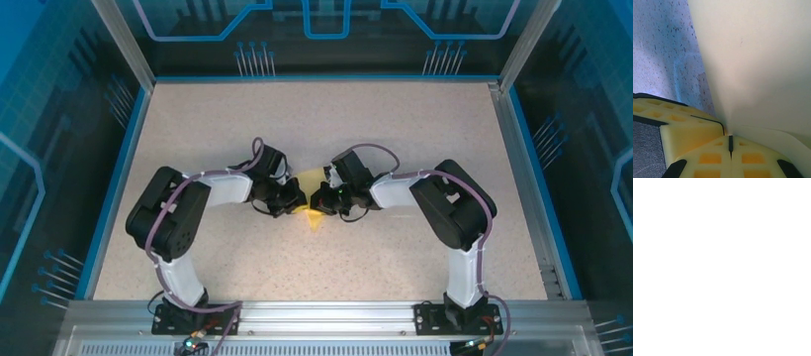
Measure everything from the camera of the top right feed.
Depth check: which is nearer the camera, the paper near 777,67 or the spot at pixel 745,139?
the paper near 777,67

Depth check: which is nearer the camera, the spot at pixel 719,65 or the spot at pixel 739,159?
the spot at pixel 739,159

What's the depth of the spot at pixel 721,143 in this frame, in centimetres?
7.9 centimetres

How far into the scene is the spot at pixel 747,82, counting from the camera, in centimetres?
7.3 centimetres

Let me know the depth of the spot at pixel 781,156. Use centimetres.
6.4 centimetres

In this picture, how far from the camera is the spot at pixel 748,15, in centimetres?
6.4 centimetres

Distance, the paper near 777,67 to the spot at pixel 745,139, in centimetres?
4.6 centimetres

